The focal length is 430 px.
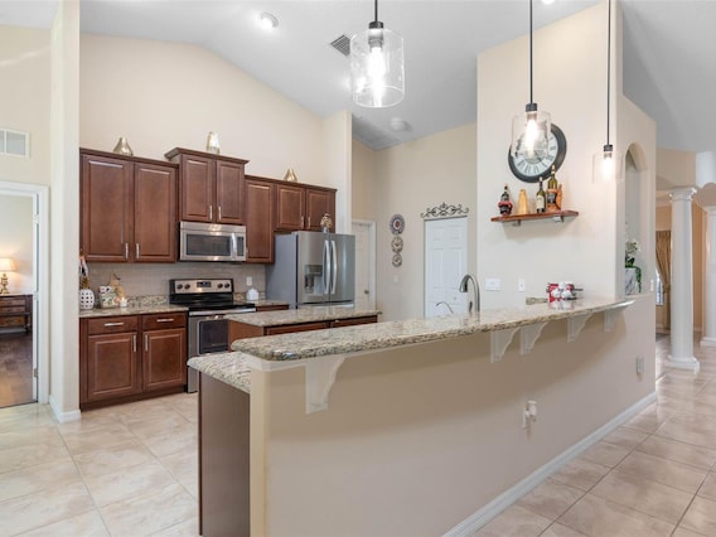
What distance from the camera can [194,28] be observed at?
14.9 ft

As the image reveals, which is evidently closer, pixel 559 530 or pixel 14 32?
pixel 559 530

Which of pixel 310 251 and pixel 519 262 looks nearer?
pixel 519 262

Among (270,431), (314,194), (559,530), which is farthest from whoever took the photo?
(314,194)

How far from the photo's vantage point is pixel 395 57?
202 centimetres

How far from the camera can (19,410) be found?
3.74 meters

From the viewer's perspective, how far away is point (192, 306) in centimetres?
444

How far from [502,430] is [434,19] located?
345cm

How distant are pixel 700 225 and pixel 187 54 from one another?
919cm

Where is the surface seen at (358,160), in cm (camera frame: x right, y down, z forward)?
(1, -166, 664)

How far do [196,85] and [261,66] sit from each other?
2.65ft

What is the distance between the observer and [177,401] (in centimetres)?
403

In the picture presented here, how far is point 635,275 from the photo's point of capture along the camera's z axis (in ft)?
12.6

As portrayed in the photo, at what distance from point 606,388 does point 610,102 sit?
2202 mm

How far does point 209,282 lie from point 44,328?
5.27 feet

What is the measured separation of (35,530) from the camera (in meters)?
2.04

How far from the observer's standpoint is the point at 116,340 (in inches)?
152

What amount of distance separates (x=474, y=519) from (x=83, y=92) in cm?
490

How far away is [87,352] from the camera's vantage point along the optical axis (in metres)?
3.70

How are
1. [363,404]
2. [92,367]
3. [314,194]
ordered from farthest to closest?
[314,194] > [92,367] > [363,404]

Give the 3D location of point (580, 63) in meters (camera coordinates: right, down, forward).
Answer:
(1.79, -1.65, 3.49)

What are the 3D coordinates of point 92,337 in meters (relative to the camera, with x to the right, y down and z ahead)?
(-2.31, 0.60, 3.73)

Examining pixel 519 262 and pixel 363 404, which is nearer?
pixel 363 404
